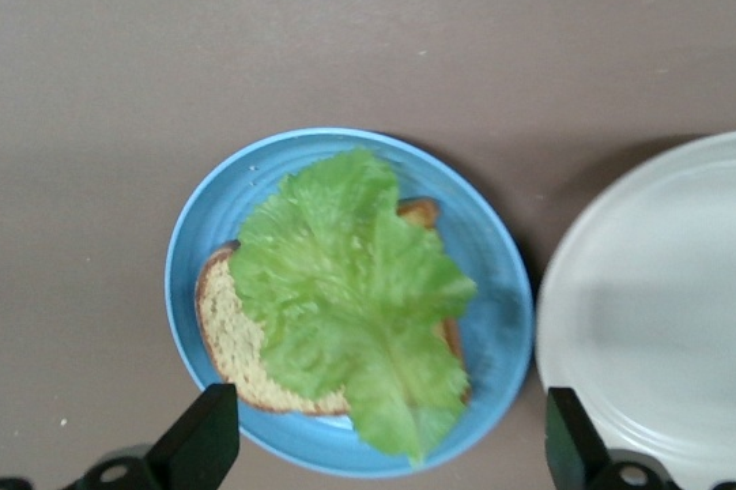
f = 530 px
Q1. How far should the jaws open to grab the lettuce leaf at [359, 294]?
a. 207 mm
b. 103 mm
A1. b. 103 mm

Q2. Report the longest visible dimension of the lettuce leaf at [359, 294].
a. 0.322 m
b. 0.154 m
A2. b. 0.154 m

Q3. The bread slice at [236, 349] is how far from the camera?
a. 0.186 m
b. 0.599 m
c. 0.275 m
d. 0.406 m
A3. c. 0.275 m

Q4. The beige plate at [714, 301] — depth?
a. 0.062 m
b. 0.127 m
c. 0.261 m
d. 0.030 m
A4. c. 0.261 m

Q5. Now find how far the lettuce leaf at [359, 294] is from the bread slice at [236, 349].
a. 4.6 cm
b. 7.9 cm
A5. b. 7.9 cm

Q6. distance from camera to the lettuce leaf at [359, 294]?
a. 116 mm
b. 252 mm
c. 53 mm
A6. b. 252 mm

